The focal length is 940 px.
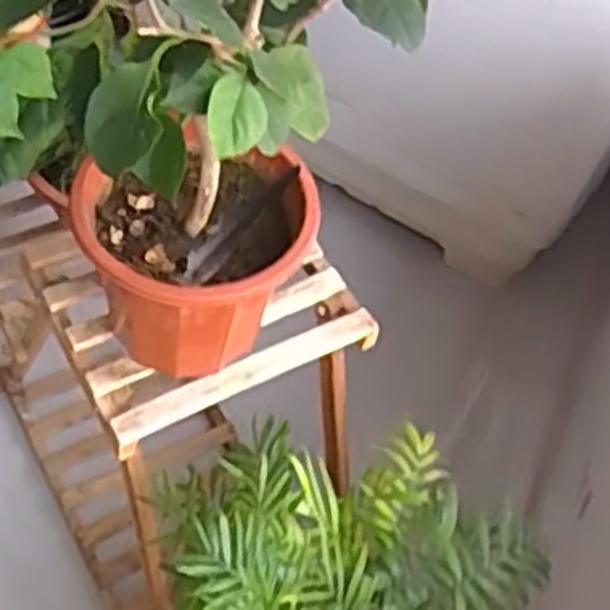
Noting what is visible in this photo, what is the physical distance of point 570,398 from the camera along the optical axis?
5.389ft

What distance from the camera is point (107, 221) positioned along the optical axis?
0.732 metres

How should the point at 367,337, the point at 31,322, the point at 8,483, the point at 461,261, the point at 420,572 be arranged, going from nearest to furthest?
the point at 420,572
the point at 367,337
the point at 31,322
the point at 8,483
the point at 461,261

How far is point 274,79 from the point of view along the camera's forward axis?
57.1 cm

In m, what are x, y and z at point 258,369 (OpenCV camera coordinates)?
(-0.040, 0.053, 0.804)

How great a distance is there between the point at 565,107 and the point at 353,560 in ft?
2.271

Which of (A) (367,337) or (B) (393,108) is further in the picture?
(B) (393,108)

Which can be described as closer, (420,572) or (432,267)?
(420,572)

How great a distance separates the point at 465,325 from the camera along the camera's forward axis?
1.666 meters

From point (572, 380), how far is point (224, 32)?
49.56 inches

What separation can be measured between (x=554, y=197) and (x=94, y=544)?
0.758 meters

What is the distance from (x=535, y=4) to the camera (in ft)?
3.707

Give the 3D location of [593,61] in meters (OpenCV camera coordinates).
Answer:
(0.344, -0.293, 1.145)

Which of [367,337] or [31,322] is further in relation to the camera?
[31,322]

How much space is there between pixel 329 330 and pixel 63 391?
23.40 inches

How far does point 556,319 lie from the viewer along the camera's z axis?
1658mm

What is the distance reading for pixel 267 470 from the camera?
2.425 feet

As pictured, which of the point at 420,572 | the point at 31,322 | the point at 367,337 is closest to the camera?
the point at 420,572

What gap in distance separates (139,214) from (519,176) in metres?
0.717

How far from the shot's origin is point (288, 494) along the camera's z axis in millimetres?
734

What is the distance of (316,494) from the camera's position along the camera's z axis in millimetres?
765

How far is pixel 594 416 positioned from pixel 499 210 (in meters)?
0.449

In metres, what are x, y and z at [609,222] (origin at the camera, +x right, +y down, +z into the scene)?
(0.499, -0.141, 1.617)
